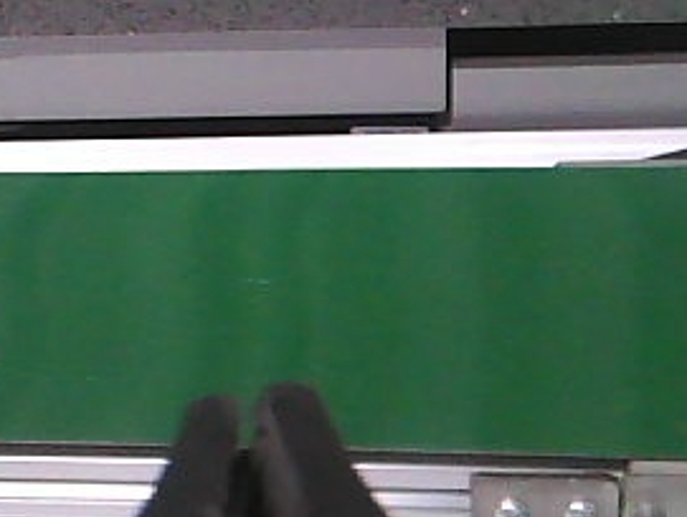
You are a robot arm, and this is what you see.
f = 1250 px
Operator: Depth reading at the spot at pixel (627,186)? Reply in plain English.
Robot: The spot at pixel (627,186) lies at roughly 0.416 metres from the camera.
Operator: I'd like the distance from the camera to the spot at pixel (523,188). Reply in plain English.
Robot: In this image, the depth of the spot at pixel (523,188) is roughly 0.417 metres.
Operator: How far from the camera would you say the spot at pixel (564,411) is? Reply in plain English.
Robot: The camera depth at the spot at pixel (564,411) is 0.317 metres.
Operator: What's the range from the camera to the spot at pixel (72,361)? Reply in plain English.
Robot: The camera sees the spot at pixel (72,361) at a depth of 0.341 metres.
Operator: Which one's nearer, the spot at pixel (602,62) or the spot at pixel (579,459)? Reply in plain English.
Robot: Looking at the spot at pixel (602,62) and the spot at pixel (579,459), the camera sits closer to the spot at pixel (579,459).
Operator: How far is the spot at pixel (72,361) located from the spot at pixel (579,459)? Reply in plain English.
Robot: As the crow flies, the spot at pixel (72,361) to the spot at pixel (579,459) is 0.135 metres.
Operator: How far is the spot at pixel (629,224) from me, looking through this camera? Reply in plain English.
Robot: The distance between the lens and the spot at pixel (629,224) is 0.396 metres.
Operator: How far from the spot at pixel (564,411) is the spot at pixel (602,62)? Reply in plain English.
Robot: The Euclidean distance from the spot at pixel (602,62) to the spot at pixel (564,411) measures 0.327 metres.
